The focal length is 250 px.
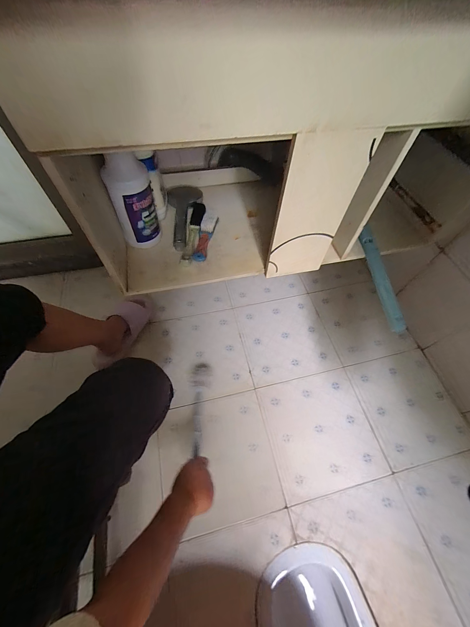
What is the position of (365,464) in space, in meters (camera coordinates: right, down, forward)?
(0.353, 0.410, 0.666)

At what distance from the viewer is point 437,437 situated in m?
0.70

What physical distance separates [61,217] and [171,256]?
507 millimetres

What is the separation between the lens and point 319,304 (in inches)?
36.53

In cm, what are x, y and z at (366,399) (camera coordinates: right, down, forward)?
(40.1, 26.2, 75.2)

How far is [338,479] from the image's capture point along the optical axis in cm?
64.8

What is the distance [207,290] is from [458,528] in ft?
3.12

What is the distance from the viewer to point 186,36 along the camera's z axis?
0.792 ft

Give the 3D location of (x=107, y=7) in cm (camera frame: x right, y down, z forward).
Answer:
(-10.3, -24.7, 19.8)

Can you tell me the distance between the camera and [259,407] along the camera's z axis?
73.7 cm

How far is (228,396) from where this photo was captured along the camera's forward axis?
2.454 feet

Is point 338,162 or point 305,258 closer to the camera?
point 338,162

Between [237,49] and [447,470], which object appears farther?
[447,470]

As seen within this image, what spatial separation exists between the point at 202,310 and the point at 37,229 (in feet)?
1.97

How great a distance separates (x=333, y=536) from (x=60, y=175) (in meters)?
0.89

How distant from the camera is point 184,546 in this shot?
1.864ft

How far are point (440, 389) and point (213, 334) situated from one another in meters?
0.74

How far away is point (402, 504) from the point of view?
2.055ft

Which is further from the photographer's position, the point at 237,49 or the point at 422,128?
the point at 422,128

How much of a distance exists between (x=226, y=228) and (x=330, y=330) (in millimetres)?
511

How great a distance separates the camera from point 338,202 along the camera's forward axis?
1.401 feet

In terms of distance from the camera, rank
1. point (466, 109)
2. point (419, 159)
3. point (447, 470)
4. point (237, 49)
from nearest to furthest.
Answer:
point (237, 49), point (466, 109), point (419, 159), point (447, 470)

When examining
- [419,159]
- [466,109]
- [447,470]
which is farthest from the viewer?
[447,470]
